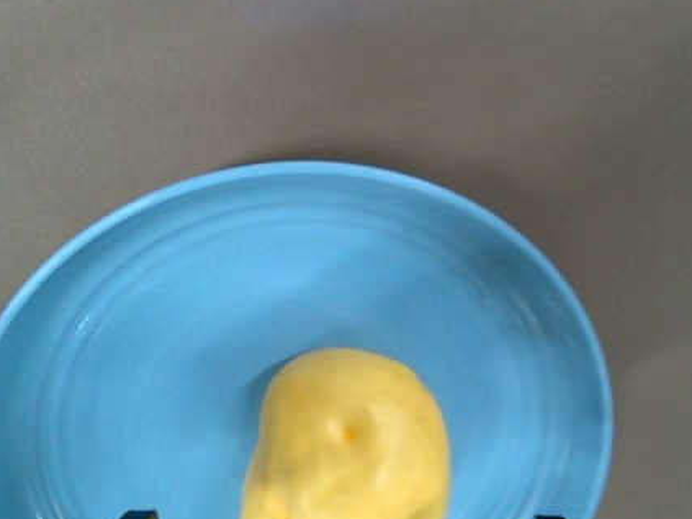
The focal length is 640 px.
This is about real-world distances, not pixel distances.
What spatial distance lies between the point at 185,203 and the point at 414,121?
0.070 m

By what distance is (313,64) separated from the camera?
0.600 ft

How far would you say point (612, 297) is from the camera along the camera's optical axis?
211mm

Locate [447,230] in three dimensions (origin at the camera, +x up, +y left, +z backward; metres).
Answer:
(0.009, -0.030, -0.188)

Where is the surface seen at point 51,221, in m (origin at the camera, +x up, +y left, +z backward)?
(0.011, 0.085, -0.190)

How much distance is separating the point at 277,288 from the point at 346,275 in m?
0.021

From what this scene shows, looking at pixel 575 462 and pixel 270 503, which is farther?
pixel 575 462

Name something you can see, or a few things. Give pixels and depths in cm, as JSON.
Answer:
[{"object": "potato", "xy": [344, 493], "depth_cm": 17.4}, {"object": "blue plate", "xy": [113, 377], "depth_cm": 19.9}]

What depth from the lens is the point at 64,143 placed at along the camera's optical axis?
0.604ft

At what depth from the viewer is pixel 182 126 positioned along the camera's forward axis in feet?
0.607

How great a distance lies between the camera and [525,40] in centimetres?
18.5

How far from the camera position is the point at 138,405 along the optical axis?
20.3 cm

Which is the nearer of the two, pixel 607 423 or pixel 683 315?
pixel 607 423

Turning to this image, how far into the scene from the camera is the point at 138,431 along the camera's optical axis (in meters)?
0.205

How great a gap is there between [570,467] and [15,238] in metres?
0.189

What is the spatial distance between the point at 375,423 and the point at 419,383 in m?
0.024

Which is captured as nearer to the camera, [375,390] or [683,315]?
[375,390]

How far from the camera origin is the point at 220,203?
0.181 meters
